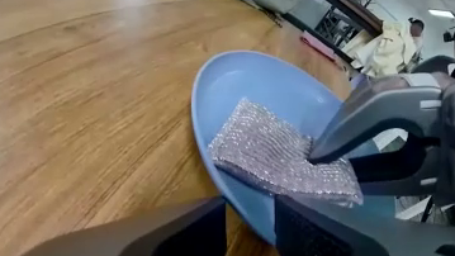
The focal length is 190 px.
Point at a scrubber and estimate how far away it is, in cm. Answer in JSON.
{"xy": [276, 152], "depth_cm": 14.7}
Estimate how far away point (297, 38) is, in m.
0.599
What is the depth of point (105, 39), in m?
0.175
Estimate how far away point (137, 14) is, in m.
0.241
